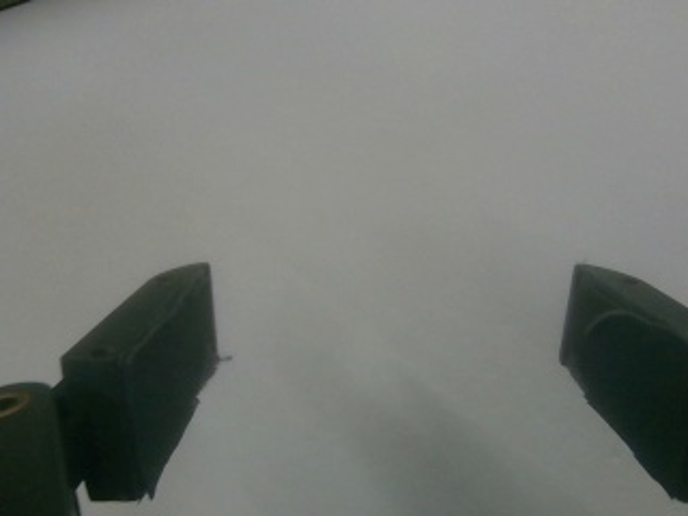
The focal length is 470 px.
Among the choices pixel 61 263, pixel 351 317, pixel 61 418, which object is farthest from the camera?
pixel 61 263

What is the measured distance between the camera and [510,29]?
27.9 centimetres

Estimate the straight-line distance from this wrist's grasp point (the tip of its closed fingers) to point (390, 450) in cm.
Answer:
5.3

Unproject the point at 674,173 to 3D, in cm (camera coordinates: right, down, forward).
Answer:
(14.1, -3.6, 19.7)

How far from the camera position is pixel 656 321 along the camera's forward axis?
0.239 feet

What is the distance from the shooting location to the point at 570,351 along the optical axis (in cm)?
9.4

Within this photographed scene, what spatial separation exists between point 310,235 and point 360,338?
0.050 m

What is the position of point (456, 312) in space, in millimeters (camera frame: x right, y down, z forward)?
(39, 19, 160)

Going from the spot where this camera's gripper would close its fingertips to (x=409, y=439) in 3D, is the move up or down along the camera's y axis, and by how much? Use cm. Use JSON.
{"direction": "down", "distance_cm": 4.6}

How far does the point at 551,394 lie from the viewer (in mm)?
141

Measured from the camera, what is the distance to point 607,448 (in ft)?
0.426

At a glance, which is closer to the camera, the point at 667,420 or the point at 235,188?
the point at 667,420

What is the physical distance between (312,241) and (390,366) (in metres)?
0.060

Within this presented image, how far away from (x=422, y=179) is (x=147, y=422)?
0.158 meters

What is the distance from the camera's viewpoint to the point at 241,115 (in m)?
0.236

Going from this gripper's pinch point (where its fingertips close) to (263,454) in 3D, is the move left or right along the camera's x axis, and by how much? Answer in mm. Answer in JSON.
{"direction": "left", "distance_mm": 33}

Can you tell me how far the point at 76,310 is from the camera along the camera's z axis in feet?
0.550

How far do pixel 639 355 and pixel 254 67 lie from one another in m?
0.247

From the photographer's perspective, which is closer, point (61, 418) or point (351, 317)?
point (61, 418)

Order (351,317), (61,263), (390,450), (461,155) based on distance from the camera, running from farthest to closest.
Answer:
(461,155) → (61,263) → (351,317) → (390,450)

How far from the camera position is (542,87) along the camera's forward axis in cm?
24.0

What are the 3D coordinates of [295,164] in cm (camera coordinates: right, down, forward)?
(-2.2, -4.2, 21.2)

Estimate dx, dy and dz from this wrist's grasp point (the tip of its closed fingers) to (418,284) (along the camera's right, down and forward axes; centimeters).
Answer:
(1.7, 0.3, 5.5)

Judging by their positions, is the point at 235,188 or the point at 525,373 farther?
the point at 235,188

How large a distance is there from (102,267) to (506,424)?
15.4 cm

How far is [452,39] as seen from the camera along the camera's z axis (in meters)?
0.274

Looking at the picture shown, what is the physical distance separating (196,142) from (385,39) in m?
0.133
